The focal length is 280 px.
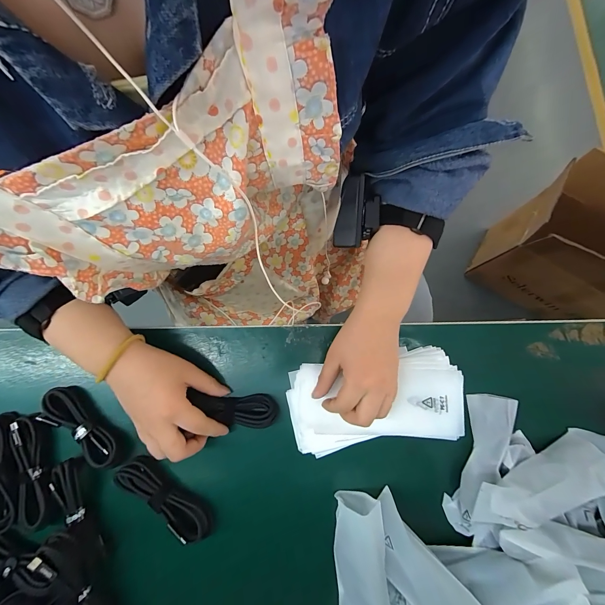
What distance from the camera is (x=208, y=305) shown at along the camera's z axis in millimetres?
414

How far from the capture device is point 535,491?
256 millimetres

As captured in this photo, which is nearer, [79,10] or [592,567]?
[79,10]

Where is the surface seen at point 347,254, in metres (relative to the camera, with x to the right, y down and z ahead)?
(0.071, -0.076, 0.441)

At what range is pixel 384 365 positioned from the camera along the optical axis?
11.16 inches

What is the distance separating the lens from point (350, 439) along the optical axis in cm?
30.9

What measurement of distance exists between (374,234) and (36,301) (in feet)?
1.054

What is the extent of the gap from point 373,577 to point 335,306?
13.59 inches

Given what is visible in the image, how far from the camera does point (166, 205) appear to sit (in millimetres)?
191

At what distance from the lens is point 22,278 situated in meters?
0.246

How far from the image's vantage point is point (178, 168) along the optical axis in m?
0.175

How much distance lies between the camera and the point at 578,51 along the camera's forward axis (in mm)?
1290

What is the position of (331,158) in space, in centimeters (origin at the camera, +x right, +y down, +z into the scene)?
(2.0, -10.1, 19.6)

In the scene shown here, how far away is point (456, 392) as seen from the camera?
0.973ft

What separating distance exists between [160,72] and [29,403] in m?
0.390

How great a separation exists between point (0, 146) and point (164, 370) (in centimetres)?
20.6

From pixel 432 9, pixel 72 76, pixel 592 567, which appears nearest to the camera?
pixel 72 76

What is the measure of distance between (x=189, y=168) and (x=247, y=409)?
0.242 m

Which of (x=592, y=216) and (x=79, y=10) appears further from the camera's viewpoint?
(x=592, y=216)

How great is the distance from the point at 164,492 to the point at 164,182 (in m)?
0.309

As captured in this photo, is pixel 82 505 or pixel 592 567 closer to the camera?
pixel 592 567

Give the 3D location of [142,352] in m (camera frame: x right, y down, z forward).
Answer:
(-0.160, 0.050, 0.278)

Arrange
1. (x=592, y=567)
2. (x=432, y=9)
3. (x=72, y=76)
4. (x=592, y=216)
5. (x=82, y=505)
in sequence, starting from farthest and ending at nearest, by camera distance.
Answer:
(x=592, y=216) > (x=82, y=505) > (x=592, y=567) > (x=432, y=9) > (x=72, y=76)
